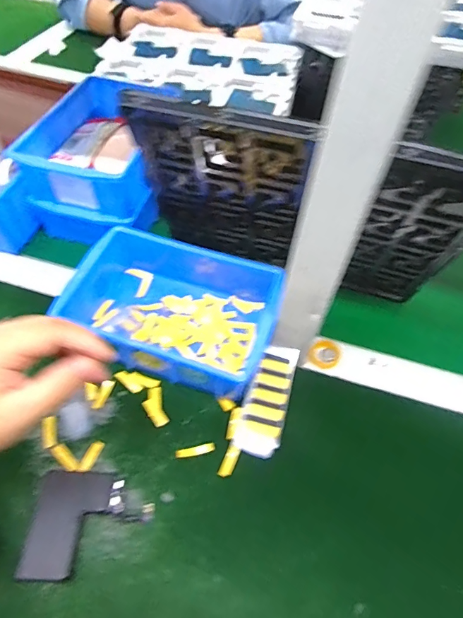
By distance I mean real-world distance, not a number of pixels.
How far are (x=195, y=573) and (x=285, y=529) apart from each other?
0.261 feet

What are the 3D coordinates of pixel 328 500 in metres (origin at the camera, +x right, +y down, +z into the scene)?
(0.084, 0.165, 0.355)

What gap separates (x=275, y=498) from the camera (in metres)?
0.36

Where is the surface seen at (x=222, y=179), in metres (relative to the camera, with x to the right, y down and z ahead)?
(-0.008, -0.115, 0.367)

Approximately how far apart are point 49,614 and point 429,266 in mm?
430

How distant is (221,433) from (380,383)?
0.573 feet

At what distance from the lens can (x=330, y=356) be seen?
43.4 cm

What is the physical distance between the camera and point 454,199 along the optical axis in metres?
0.31

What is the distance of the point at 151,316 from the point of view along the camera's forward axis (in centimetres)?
44.9

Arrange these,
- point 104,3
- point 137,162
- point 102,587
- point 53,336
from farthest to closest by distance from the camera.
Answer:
point 104,3 → point 137,162 → point 102,587 → point 53,336

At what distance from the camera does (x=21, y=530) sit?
1.075 feet

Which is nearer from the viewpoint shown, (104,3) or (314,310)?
(314,310)

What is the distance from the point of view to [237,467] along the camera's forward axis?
367 millimetres

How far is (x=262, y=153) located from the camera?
0.32 m

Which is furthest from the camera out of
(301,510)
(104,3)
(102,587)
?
(104,3)

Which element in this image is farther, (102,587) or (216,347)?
(216,347)

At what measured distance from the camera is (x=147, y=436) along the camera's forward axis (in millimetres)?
381

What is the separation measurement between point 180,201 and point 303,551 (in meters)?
0.34

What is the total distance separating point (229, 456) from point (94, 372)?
0.16m

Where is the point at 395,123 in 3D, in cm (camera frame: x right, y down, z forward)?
(8.7, -9.8, 21.9)

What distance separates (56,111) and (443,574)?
598 millimetres

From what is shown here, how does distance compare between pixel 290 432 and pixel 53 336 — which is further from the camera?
pixel 290 432

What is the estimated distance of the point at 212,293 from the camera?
470mm
